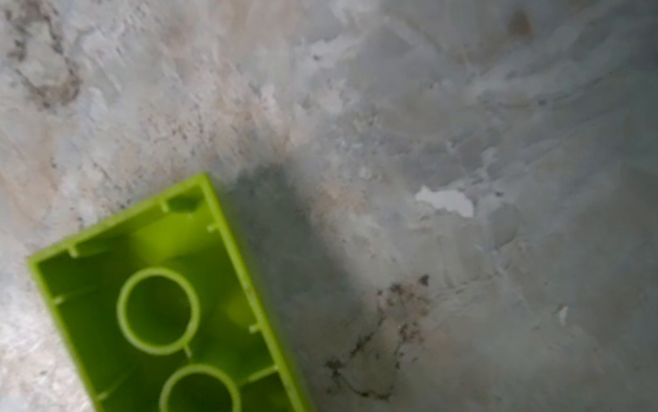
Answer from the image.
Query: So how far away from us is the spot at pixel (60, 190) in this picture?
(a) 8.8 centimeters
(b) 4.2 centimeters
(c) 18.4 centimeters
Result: (a) 8.8 centimeters
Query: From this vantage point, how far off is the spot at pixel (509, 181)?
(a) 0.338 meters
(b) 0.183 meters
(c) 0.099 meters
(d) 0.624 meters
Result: (c) 0.099 meters
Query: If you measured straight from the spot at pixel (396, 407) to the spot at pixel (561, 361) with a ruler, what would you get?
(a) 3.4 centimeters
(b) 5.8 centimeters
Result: (a) 3.4 centimeters
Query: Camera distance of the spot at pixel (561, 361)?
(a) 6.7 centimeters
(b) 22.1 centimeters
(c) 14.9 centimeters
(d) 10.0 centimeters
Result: (d) 10.0 centimeters
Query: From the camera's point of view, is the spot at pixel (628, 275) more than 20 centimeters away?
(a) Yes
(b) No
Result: (b) No
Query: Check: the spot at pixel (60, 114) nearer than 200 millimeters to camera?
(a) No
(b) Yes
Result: (b) Yes
